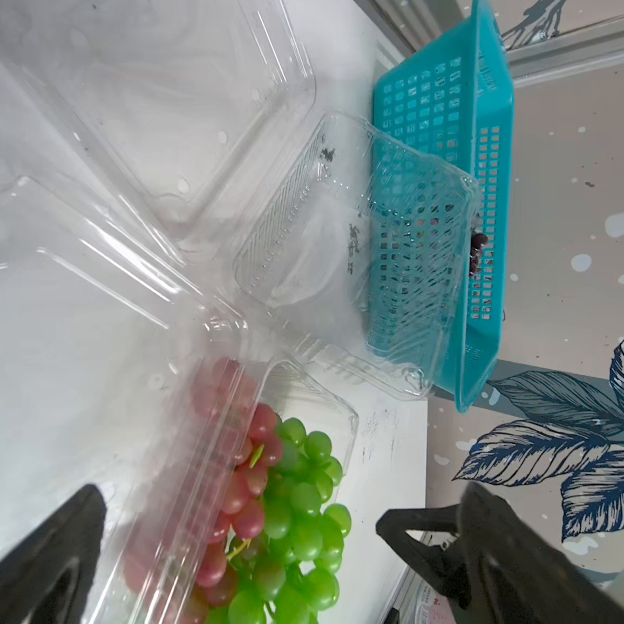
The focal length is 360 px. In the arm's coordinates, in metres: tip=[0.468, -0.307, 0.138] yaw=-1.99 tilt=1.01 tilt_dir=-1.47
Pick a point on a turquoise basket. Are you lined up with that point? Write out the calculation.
Turquoise basket: pixel (445, 99)
Going straight down, the gripper lands at: (70, 407)
Error right in the image ≈ 0.278 m
Error up in the image ≈ 0.205 m
Image right, in the arm's axes = (cos(yaw), sin(yaw)) = (cos(-1.99), sin(-1.99)) = (-0.407, -0.913)
Image up, in the arm's axes = (-sin(yaw), cos(yaw)) = (0.913, -0.407)
Move = error right × image right + error up × image up = 0.278 × (-0.407, -0.913) + 0.205 × (0.913, -0.407) = (0.074, -0.337) m
Target = tip + move = (0.468, -0.307) + (0.074, -0.337) = (0.542, -0.644) m
Length of the move = √(0.074² + (-0.337)²) = 0.345 m
Lined up (within 0.02 m)? 0.345 ≥ 0.02, so no
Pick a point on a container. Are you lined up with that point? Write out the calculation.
Container: pixel (362, 224)
Going straight down, the gripper lands at: (70, 407)
Error right in the image ≈ 0.292 m
Error up in the image ≈ 0.108 m
Image right, in the arm's axes = (cos(yaw), sin(yaw)) = (cos(-1.99), sin(-1.99)) = (-0.407, -0.913)
Image up, in the arm's axes = (-sin(yaw), cos(yaw)) = (0.913, -0.407)
Move = error right × image right + error up × image up = 0.292 × (-0.407, -0.913) + 0.108 × (0.913, -0.407) = (-0.020, -0.311) m
Target = tip + move = (0.468, -0.307) + (-0.020, -0.311) = (0.448, -0.618) m
Length of the move = √((-0.020)² + (-0.311)²) = 0.312 m
Lined up (within 0.02 m)? 0.312 ≥ 0.02, so no
